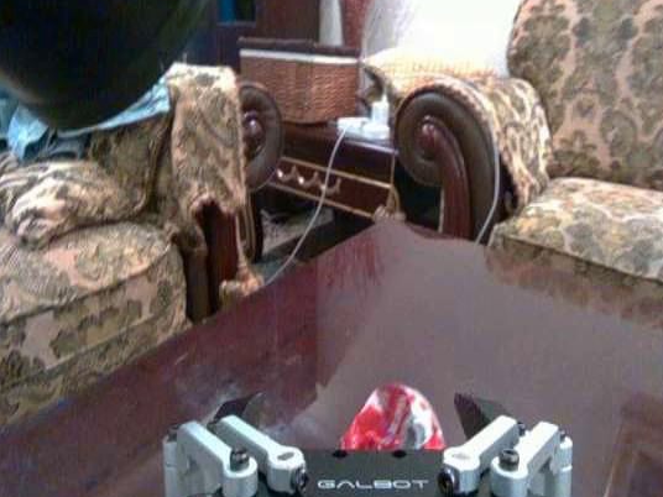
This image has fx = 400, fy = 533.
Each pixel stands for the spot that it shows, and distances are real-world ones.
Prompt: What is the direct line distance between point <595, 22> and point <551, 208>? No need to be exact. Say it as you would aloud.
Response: sixty-three centimetres

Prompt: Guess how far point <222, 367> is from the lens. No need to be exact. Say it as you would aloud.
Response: thirty-six centimetres

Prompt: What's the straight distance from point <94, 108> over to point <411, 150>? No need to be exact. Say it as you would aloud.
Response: ninety-eight centimetres

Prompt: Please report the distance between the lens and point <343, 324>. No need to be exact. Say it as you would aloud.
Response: forty-three centimetres

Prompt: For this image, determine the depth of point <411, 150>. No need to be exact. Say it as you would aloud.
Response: one hundred seventeen centimetres

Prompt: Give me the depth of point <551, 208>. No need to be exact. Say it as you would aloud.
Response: one hundred three centimetres

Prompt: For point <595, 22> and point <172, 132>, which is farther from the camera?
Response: point <595, 22>

